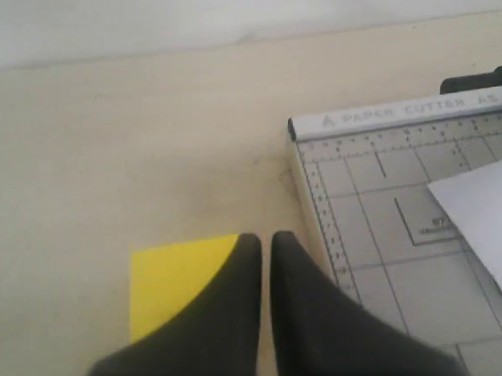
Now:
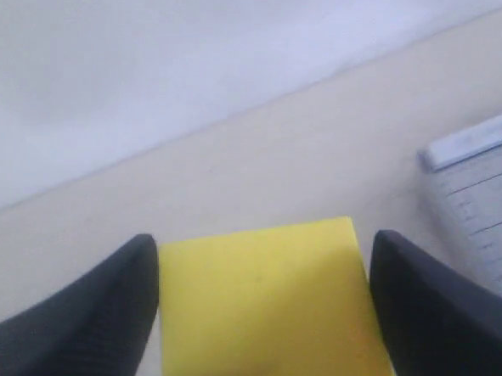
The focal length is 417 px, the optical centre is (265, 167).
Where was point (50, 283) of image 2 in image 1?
out of view
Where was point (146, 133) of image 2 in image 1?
[42, 28]
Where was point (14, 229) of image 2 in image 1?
out of view
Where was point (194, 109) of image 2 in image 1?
[99, 16]
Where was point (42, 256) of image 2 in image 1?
out of view
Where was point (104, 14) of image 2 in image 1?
out of view
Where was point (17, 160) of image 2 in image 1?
out of view
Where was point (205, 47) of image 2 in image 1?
out of view
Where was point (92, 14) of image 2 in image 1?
out of view
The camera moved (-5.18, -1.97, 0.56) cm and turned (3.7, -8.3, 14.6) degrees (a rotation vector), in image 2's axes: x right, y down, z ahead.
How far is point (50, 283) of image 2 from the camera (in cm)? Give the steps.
In image 1: out of view, so can't triangulate
Estimated depth: about 37.3 cm
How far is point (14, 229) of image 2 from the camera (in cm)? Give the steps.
In image 1: out of view, so can't triangulate
Estimated depth: about 42.3 cm
